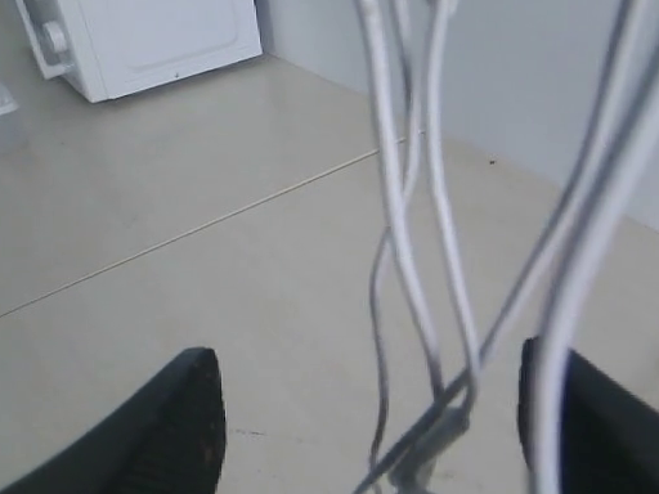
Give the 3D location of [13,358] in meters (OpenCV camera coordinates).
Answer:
(-0.269, 0.094, 0.568)

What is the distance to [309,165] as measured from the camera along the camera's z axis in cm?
78.4

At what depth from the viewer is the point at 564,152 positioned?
675 millimetres

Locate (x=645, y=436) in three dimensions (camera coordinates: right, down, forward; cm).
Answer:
(4.0, 2.4, 8.1)

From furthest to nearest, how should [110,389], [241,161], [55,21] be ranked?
[55,21], [241,161], [110,389]

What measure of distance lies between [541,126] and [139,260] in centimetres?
45.1

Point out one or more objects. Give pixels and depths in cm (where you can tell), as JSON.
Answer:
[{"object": "beige table", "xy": [169, 263], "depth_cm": 65.3}, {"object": "cable", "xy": [394, 147]}]

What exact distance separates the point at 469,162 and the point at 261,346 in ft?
1.181

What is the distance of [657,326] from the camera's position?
0.525 metres

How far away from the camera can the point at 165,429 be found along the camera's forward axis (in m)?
0.093

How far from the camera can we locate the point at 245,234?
26.80 inches

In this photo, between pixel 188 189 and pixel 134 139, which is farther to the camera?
pixel 134 139

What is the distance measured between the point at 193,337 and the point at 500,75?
1.423 feet

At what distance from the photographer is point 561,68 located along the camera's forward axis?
2.061 ft

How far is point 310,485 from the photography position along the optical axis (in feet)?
1.451

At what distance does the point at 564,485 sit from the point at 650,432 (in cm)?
2.2

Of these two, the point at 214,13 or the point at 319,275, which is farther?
the point at 214,13

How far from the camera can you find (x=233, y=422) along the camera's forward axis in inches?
19.29
